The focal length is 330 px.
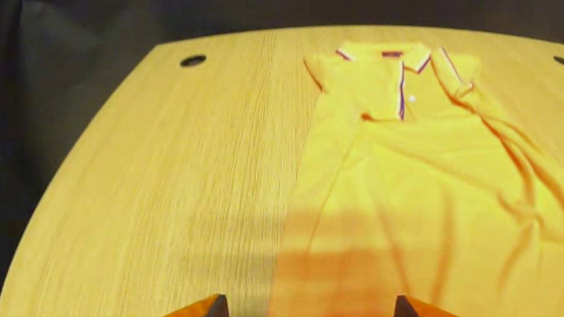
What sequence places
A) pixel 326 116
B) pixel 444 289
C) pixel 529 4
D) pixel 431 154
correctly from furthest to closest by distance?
1. pixel 529 4
2. pixel 326 116
3. pixel 431 154
4. pixel 444 289

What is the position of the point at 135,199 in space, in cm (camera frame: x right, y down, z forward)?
(-15.5, 4.8, 30.8)

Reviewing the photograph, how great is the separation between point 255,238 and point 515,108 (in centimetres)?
42.1

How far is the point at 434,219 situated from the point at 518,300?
0.364 ft

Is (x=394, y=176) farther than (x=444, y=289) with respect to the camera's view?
Yes

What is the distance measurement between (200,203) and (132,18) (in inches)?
24.64

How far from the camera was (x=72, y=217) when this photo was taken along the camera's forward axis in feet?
0.965

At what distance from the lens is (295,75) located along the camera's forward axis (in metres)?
0.503

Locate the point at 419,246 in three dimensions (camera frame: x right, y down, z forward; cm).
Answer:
(10.9, 8.0, 23.0)

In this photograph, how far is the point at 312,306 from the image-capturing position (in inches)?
8.04

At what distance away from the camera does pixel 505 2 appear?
1.816ft

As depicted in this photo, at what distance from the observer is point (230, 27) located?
702 mm

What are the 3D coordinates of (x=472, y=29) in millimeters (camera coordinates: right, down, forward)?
(473, -380, 641)

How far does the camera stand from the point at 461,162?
0.296m

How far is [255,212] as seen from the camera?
11.08 inches

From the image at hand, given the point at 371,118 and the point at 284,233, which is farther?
the point at 371,118

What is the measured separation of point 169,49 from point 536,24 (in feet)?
3.142

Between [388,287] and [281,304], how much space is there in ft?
0.260

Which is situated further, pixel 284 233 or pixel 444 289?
pixel 284 233

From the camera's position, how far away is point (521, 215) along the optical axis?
9.08 inches

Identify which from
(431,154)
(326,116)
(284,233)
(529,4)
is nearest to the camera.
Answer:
(284,233)

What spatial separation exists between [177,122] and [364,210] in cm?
28.8

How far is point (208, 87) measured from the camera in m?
0.502
